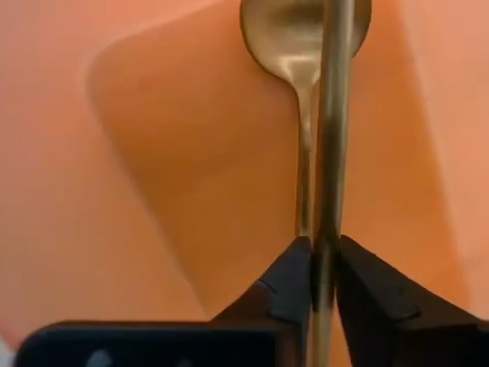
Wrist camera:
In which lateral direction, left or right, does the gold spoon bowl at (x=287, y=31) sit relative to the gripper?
left
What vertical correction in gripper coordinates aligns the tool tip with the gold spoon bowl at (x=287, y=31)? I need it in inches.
up by 2.6
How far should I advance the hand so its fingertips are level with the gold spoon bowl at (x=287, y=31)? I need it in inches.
0.8
